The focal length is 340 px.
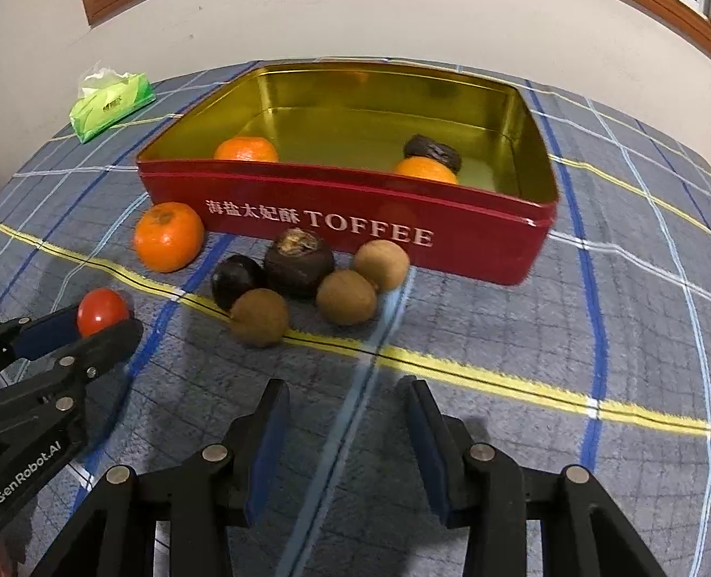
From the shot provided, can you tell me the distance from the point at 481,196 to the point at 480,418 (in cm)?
8.8

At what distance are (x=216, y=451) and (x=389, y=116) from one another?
283 mm

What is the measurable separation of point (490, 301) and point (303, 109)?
251 millimetres

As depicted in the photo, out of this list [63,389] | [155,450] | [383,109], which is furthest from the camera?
[383,109]

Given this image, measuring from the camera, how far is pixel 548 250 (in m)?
0.173

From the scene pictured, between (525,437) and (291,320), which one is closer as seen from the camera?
(525,437)

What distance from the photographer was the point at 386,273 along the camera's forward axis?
0.142 meters

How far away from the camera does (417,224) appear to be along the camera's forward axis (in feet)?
0.476

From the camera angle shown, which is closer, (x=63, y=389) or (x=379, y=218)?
(x=63, y=389)

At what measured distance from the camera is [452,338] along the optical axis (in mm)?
142

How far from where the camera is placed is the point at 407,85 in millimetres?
247

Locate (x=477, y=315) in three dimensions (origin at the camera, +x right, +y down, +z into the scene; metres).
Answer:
(0.057, 0.012, 0.148)

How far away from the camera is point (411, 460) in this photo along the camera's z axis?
11.1 centimetres

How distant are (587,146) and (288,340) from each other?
0.340 meters

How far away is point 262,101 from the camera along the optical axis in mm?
281

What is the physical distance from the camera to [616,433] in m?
0.107

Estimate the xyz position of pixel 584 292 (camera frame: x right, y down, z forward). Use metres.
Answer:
(0.126, 0.001, 0.154)

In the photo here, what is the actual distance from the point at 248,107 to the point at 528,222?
26.0cm

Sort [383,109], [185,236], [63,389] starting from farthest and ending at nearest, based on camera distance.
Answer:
[383,109] > [185,236] > [63,389]

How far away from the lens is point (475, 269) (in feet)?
0.512

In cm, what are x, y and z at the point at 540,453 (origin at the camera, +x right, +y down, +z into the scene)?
(7.5, 6.5, 10.8)

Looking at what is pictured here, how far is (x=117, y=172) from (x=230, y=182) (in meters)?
0.213

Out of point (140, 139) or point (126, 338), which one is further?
point (140, 139)
